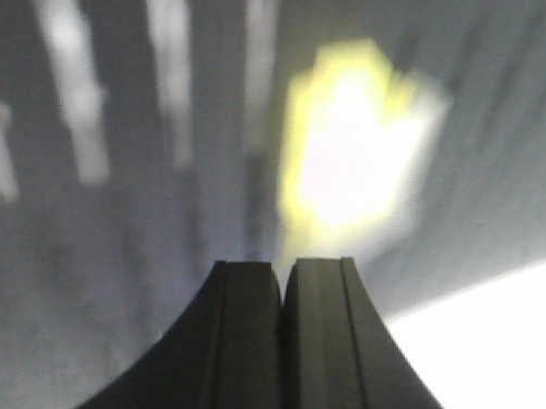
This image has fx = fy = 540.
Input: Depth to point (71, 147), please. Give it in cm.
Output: 11.2 centimeters
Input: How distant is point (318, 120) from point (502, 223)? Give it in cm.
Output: 11.2 centimeters
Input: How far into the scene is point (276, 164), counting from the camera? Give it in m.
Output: 0.139 meters
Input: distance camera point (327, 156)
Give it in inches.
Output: 6.4 inches
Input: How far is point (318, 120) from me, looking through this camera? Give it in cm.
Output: 14.9 centimeters
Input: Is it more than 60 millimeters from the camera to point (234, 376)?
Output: yes
